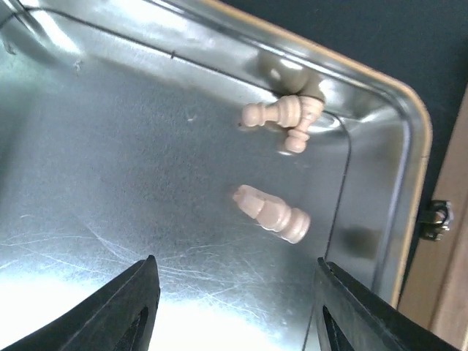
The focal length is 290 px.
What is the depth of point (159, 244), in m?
0.14
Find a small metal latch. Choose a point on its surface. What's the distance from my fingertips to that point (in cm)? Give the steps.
Where the fingertips would meet: pixel (236, 276), depth ~ 9.6 cm
Small metal latch: pixel (436, 219), depth ~ 17.0 cm
Forward = object depth - fingertip depth = 17.0 - 9.6 = 7.4 cm
Right of the fingertips ~ 12.0 cm
Down from the fingertips ~ -0.8 cm
Straight-line distance = sqrt(forward**2 + right**2 + down**2) = sqrt(7.4**2 + 12.0**2 + (-0.8)**2) = 14.1 cm
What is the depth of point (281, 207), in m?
0.14
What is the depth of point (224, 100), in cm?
15.1
